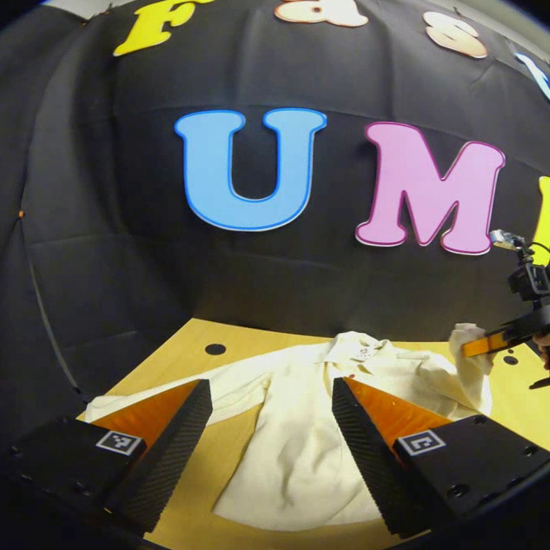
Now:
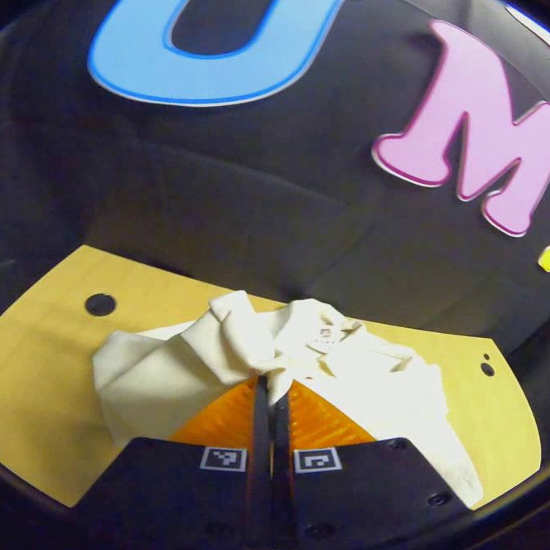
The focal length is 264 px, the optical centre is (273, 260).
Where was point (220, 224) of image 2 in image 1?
[284, 292]
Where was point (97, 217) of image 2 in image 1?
[201, 298]
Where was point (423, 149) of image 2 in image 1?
[384, 225]
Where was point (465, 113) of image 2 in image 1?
[403, 192]
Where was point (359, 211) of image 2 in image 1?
[360, 270]
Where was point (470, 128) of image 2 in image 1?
[410, 200]
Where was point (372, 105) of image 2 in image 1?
[347, 210]
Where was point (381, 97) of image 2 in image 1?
[350, 204]
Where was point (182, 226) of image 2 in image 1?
[262, 296]
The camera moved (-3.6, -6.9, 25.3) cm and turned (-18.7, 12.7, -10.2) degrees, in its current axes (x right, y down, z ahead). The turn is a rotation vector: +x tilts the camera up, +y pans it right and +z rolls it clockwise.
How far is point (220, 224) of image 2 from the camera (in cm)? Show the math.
Match in image 1: (284, 292)
Lens distortion: too large to triangulate
Estimated depth ≈ 35.5 cm
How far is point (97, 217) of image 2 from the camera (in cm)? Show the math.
Match in image 1: (201, 298)
Lens distortion: too large to triangulate
Estimated depth ≈ 35.3 cm
